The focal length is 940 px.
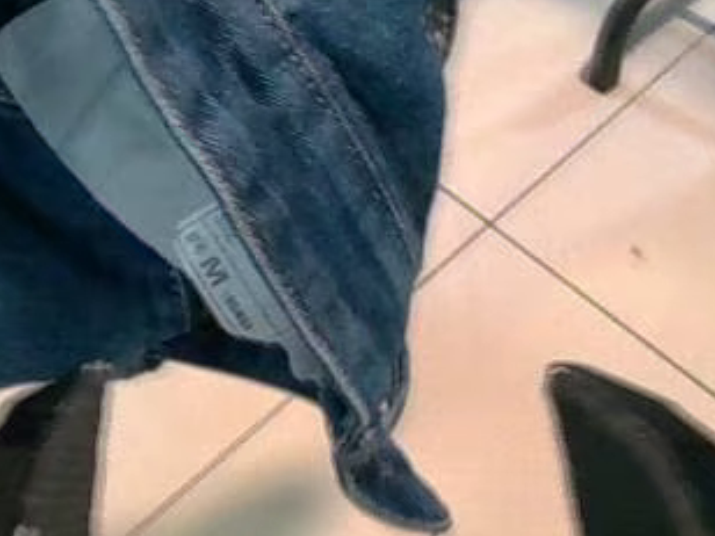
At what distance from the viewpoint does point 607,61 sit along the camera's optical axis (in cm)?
101.4

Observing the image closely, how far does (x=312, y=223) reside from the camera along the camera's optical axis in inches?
8.20

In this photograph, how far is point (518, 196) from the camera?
1000 mm

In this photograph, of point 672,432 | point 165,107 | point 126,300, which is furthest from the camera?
point 126,300

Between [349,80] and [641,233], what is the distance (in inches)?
30.80

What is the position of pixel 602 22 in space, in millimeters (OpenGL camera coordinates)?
(247, 252, -991)

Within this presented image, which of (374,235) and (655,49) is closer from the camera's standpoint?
(374,235)

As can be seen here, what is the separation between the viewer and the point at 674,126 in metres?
1.00

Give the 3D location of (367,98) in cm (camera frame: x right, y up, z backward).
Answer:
(0.2, 4.0, -22.1)

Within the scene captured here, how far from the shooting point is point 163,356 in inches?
12.30

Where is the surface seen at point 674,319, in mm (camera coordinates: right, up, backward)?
(287, -46, -899)

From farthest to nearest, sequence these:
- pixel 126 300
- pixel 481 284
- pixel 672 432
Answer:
pixel 481 284 > pixel 126 300 > pixel 672 432

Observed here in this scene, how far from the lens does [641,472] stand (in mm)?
92

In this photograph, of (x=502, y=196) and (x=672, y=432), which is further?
(x=502, y=196)

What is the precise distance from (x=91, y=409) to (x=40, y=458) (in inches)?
0.67

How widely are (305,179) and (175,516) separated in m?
0.73

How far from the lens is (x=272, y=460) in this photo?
0.89 metres

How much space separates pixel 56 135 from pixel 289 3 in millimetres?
65

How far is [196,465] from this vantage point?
0.90 m

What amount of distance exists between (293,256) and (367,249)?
0.03 metres

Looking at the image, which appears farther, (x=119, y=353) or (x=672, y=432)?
(x=119, y=353)

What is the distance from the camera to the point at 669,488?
8.8 centimetres

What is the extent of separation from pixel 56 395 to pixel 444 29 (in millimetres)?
170
